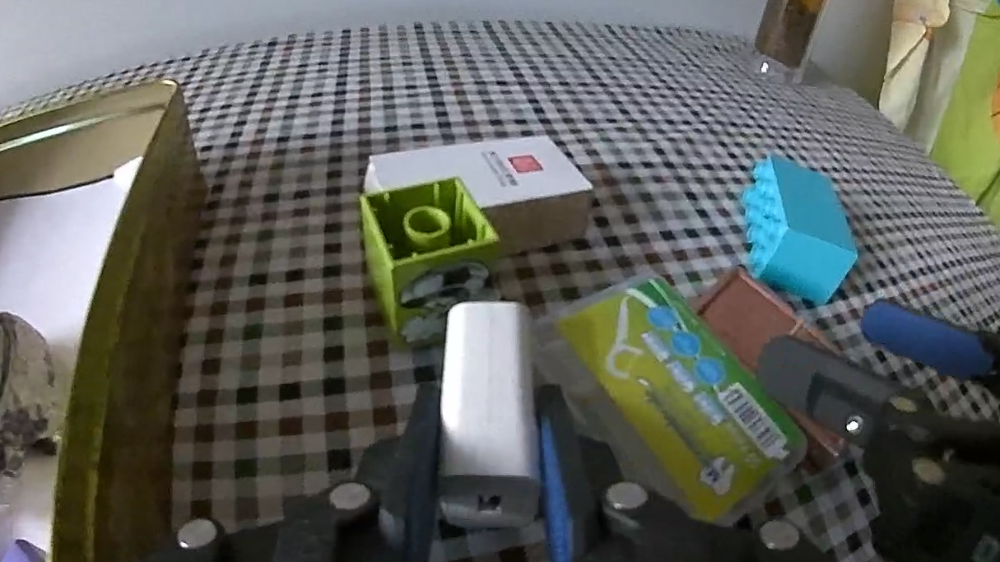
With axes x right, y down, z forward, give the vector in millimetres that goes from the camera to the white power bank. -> [0, 27, 106]
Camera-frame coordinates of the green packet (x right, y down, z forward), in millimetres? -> [42, 28, 126]
